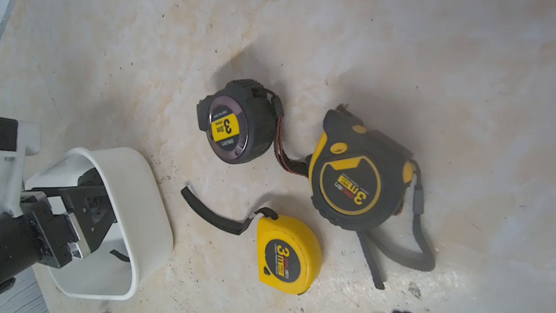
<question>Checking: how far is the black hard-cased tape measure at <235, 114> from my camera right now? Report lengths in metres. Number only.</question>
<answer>0.218</answer>
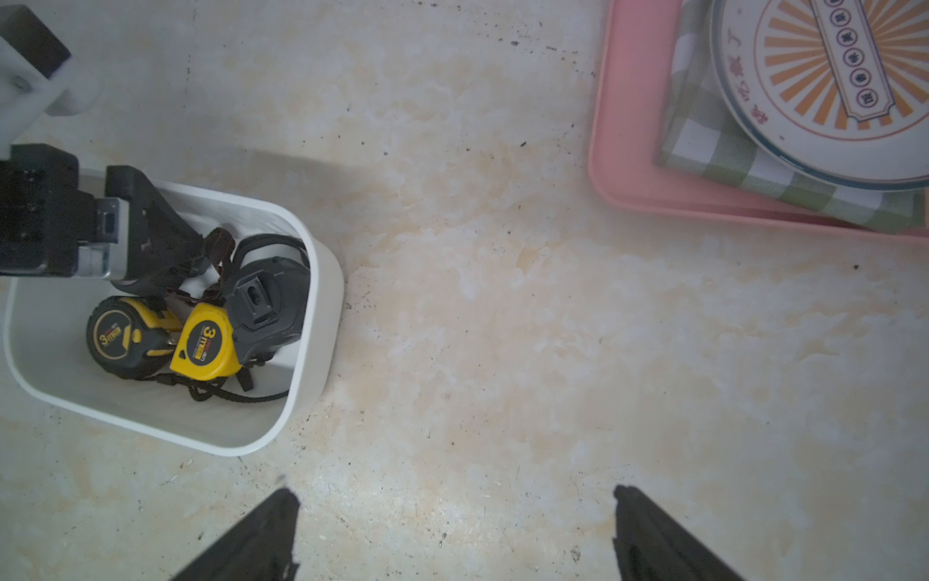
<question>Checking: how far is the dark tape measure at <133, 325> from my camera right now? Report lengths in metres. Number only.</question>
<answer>0.263</answer>
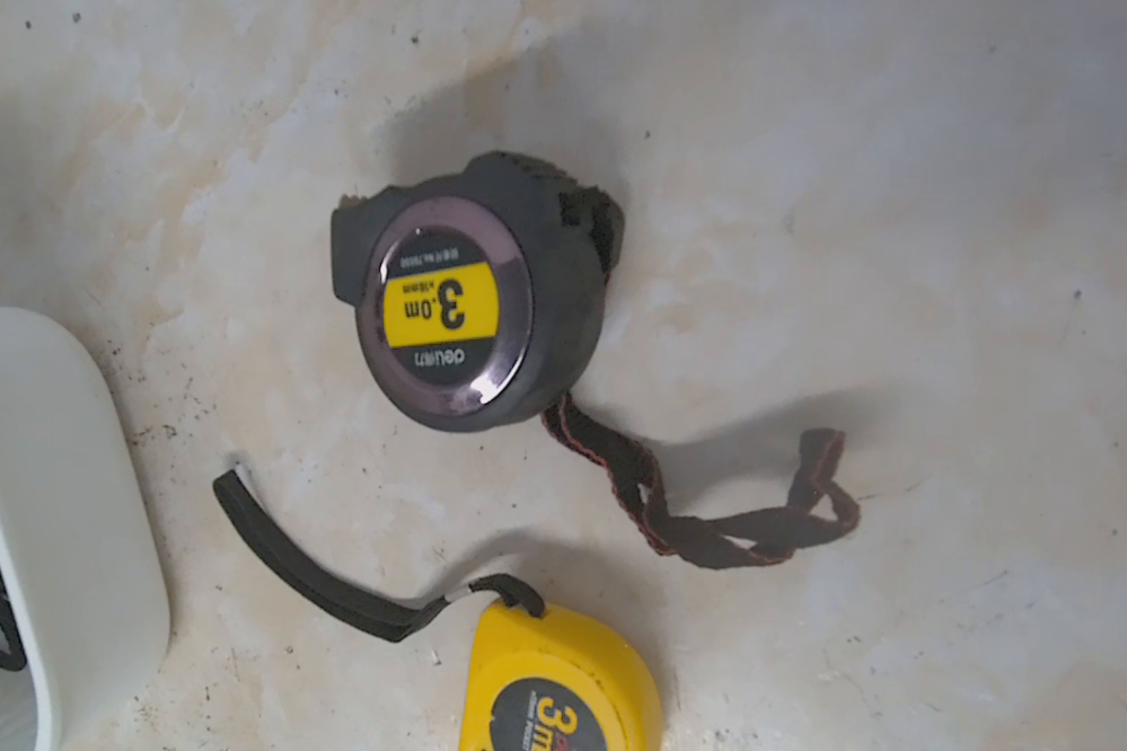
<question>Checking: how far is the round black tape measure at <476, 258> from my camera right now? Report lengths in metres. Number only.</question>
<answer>0.172</answer>
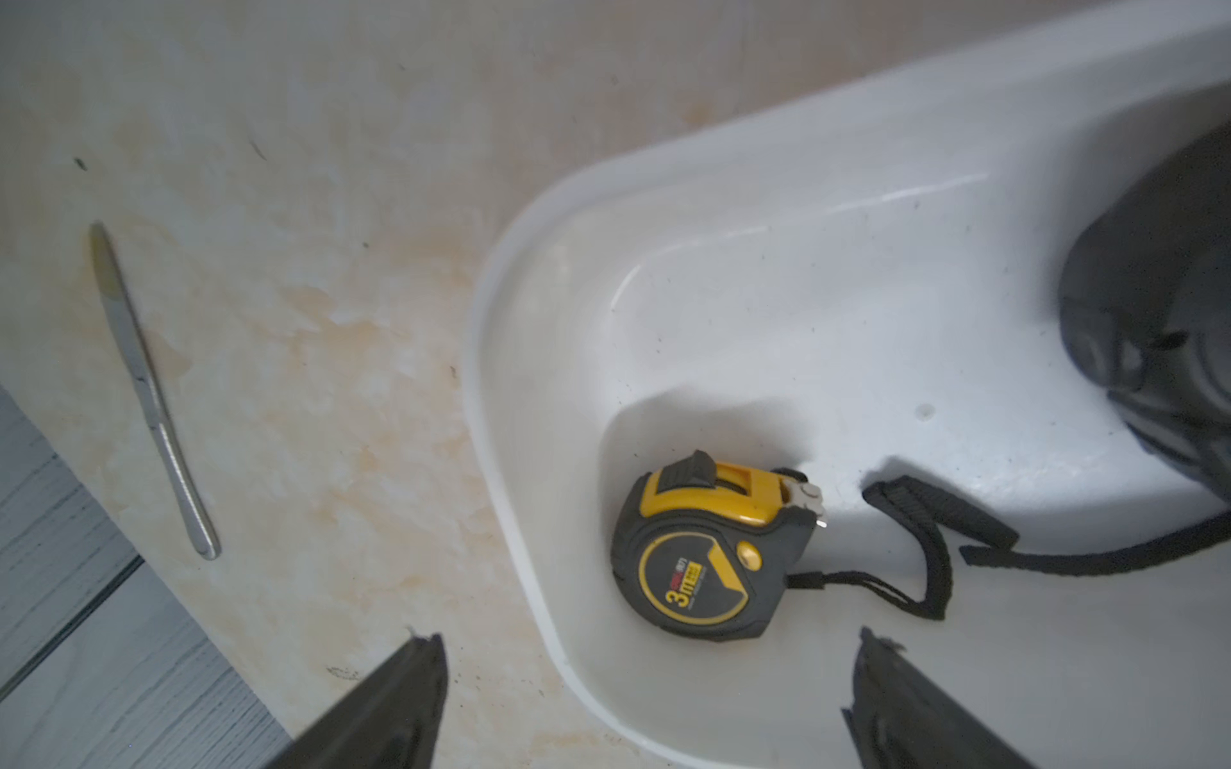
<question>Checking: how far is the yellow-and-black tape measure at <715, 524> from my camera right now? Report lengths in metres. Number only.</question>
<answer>0.135</answer>
